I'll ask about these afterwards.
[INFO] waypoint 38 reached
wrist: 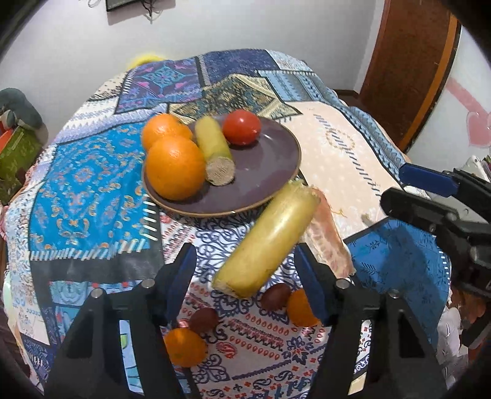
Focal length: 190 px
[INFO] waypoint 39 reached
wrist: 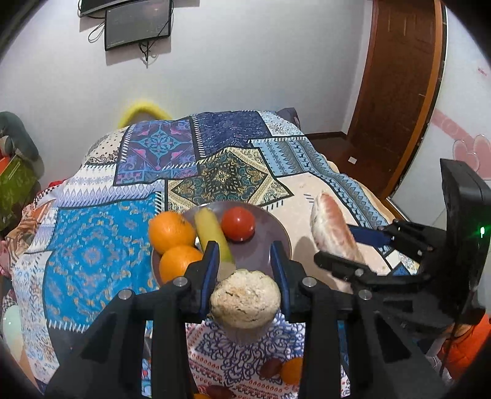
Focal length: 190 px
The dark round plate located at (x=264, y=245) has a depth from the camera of 267 mm.
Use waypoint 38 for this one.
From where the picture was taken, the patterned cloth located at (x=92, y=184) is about 192 mm away.
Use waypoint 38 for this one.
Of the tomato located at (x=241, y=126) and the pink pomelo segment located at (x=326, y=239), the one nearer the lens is the pink pomelo segment.
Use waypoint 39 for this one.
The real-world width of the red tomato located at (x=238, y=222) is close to 48 mm.
